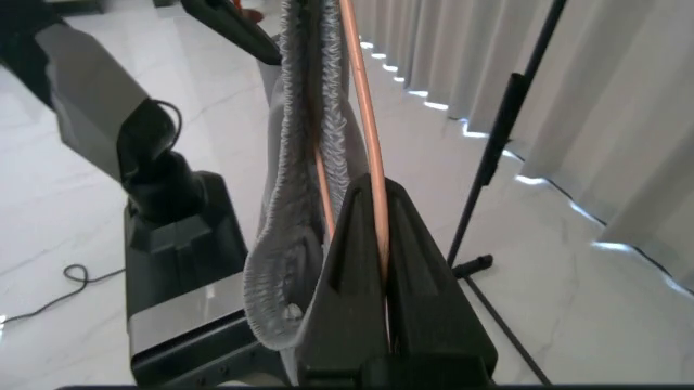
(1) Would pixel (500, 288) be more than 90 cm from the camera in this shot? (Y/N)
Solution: Y
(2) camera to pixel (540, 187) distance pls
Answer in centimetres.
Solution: 153.5 cm
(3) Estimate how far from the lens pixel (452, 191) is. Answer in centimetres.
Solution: 151.9 cm
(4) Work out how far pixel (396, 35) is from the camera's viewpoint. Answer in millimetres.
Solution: 2128 mm
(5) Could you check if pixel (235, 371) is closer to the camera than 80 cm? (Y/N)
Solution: Y
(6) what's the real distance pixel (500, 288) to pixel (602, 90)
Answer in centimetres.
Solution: 80.4 cm
